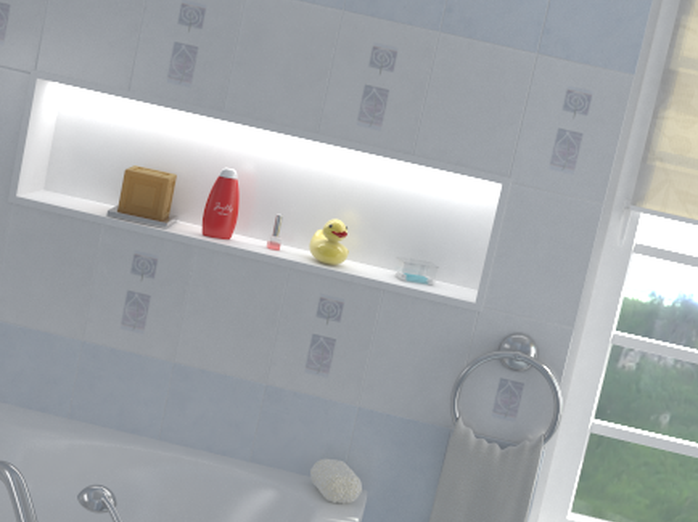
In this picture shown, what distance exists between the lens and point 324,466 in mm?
3688

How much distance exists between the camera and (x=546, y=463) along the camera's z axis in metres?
3.93

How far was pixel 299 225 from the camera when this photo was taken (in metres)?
3.92

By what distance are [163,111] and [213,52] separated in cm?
31

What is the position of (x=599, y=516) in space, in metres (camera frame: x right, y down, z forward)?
(0.69, 0.71, 3.92)

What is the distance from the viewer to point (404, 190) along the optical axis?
3867mm

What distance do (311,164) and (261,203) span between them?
0.58ft

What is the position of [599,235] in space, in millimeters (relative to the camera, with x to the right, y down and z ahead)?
(676, -70, 3821)

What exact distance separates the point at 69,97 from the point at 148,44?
37 centimetres

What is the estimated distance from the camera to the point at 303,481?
12.4ft

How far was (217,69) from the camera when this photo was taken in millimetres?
3706

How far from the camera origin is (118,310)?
151 inches

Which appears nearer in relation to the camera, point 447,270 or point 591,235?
point 591,235

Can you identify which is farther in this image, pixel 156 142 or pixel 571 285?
pixel 156 142

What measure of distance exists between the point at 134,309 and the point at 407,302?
729 millimetres

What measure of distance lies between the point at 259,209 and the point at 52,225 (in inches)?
21.7

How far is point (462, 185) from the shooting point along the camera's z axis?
384 cm

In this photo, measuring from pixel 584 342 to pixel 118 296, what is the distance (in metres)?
1.26

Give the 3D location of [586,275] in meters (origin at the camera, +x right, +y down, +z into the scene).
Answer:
(0.61, 0.04, 3.63)

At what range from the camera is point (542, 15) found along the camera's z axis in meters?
3.56

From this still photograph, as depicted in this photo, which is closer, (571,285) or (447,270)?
(571,285)
